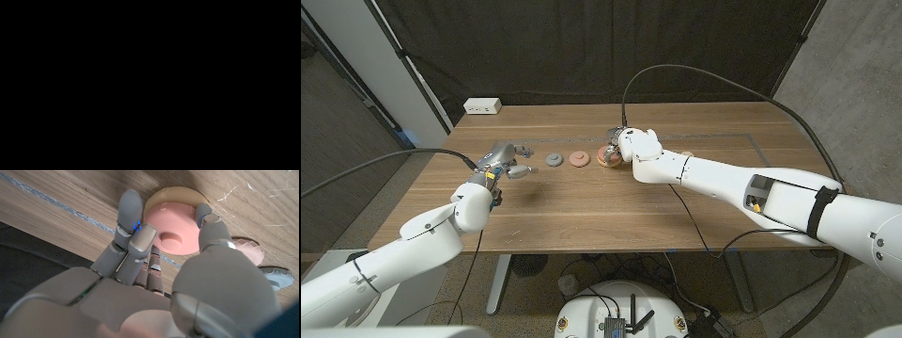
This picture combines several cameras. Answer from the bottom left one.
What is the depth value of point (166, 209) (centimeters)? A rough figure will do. 13 centimeters.
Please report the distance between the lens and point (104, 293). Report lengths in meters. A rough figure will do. 0.07 meters.
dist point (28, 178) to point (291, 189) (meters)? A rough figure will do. 0.33 meters.
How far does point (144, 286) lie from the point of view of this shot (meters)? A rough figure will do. 0.12 meters.
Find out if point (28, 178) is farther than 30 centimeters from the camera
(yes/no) No.
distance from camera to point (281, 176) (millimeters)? 102 millimeters.
